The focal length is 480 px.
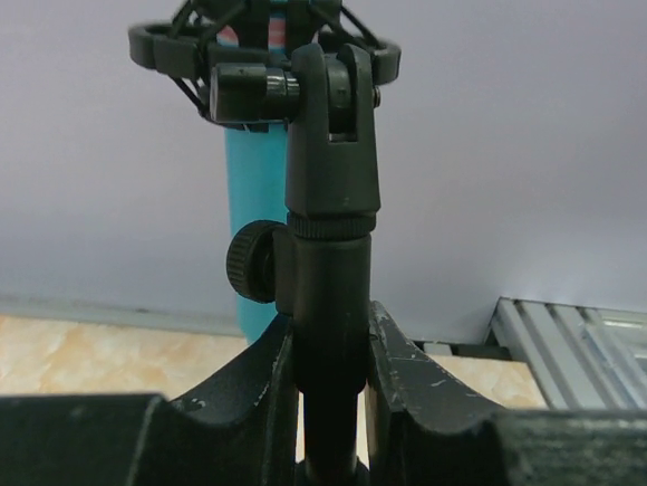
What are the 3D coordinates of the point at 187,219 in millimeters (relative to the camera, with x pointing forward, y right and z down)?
(361, -101, -17)

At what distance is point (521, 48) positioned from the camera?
1.000 ft

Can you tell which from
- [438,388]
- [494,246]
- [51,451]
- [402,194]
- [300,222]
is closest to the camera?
[51,451]

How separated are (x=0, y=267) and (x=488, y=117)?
14.99 inches

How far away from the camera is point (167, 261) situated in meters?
0.377

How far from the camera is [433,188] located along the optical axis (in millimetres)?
356

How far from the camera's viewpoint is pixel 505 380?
0.337 meters

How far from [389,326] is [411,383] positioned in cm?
3.6

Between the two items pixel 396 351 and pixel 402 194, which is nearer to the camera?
pixel 396 351

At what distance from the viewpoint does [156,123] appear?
0.322 m

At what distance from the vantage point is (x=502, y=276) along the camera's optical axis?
402mm

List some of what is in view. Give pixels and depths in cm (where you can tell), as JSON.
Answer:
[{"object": "blue microphone", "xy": [254, 206]}, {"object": "black mic tripod", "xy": [330, 206], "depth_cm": 10.3}]

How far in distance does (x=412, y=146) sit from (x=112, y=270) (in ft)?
0.812

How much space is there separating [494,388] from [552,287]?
128mm

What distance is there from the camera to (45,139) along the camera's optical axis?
0.326 meters

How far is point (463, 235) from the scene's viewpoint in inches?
14.90

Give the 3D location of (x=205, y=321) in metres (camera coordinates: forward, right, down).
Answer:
(0.367, -0.089, 0.059)

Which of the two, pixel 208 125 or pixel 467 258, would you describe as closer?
pixel 208 125
